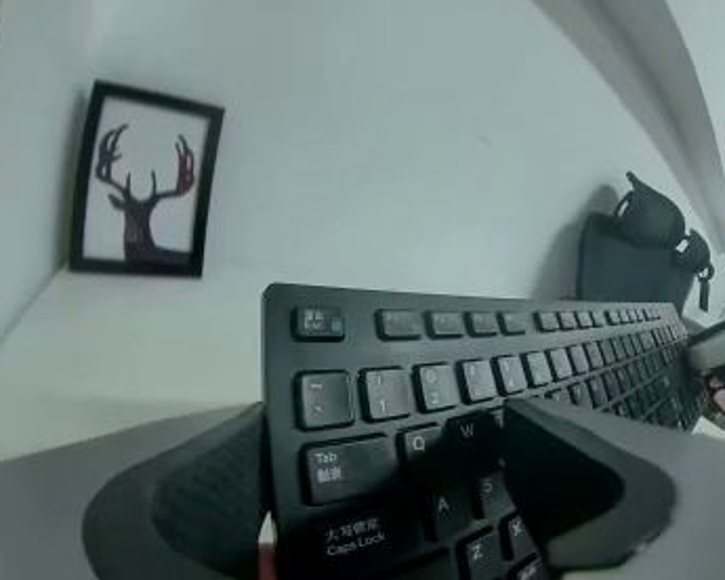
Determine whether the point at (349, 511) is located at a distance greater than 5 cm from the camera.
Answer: yes
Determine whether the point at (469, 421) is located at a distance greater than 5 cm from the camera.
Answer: yes
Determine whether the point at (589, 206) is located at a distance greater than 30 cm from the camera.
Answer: yes
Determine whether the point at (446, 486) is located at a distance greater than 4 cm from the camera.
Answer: yes
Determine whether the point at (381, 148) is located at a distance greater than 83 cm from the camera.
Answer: no
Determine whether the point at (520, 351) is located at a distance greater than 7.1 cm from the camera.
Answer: yes
